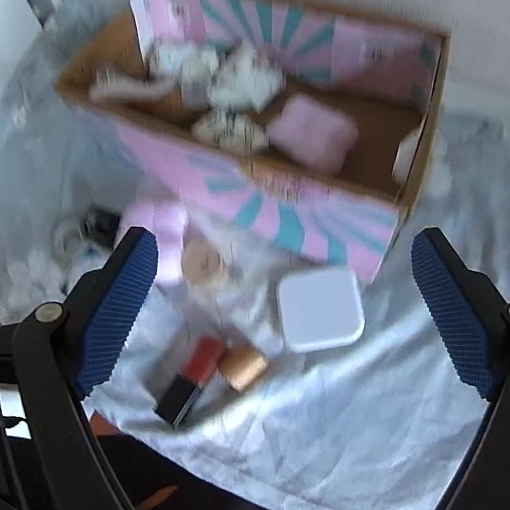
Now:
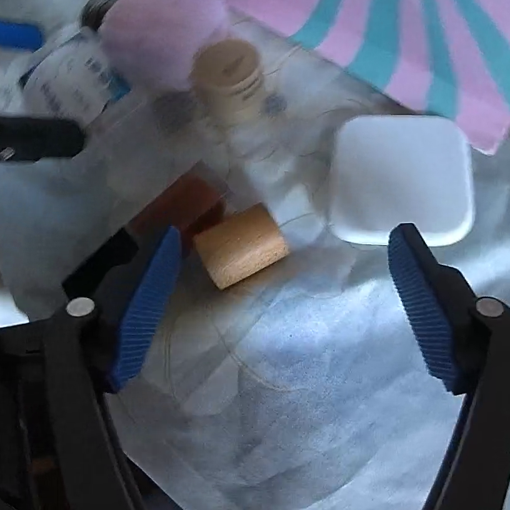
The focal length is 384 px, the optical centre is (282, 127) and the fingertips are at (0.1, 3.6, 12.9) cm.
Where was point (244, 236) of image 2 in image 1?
[244, 360]
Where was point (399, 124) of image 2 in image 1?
[313, 276]
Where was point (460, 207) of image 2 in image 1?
[356, 318]
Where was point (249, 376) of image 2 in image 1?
[268, 426]
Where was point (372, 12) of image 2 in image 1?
[281, 216]
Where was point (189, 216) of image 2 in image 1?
[212, 358]
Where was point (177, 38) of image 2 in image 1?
[164, 249]
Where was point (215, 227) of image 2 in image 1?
[227, 359]
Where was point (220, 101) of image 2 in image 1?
[203, 283]
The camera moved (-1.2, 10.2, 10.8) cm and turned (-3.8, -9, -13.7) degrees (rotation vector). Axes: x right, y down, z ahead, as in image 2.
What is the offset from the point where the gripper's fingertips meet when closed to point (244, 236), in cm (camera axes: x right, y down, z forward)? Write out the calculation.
Same point in image 1: (244, 360)
Lens distortion: too large to triangulate
Depth ≈ 13.6 cm
Right of the camera = (x - centre x) × depth / focal length = (244 - 282) × 13.6 / 384 = -1.3 cm
Down from the camera = (y - centre y) × depth / focal length = (236 - 127) × 13.6 / 384 = 3.9 cm
From the fingertips = (right, down, depth) - fingertips = (-1.3, 3.9, 13.6) - (0.1, 3.6, 12.9) = (-1.4, 0.3, 0.7) cm
Between the fingers? maybe
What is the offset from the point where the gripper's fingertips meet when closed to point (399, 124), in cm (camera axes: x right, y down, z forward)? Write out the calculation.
Same point in image 1: (313, 276)
Lens distortion: too large to triangulate
Depth ≈ 17.1 cm
Right of the camera ≈ 5.4 cm
Down from the camera ≈ -0.2 cm
From the fingertips = (right, down, depth) - fingertips = (5.4, -0.2, 17.1) - (0.1, 3.6, 12.9) = (5.3, -3.8, 4.2) cm
Between the fingers? no
